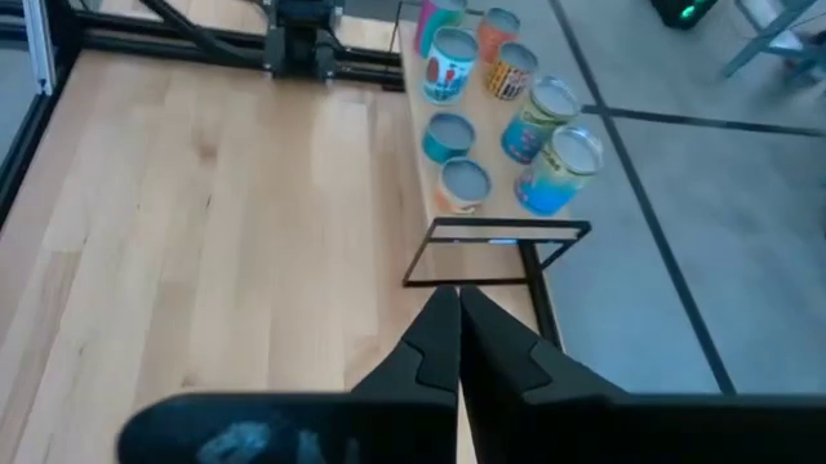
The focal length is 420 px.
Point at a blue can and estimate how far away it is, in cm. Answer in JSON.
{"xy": [448, 139], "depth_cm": 52.3}
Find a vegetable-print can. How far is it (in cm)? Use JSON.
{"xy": [454, 50], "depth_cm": 53.6}
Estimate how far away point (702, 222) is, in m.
2.139
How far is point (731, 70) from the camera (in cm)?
296.6
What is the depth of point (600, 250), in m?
1.864
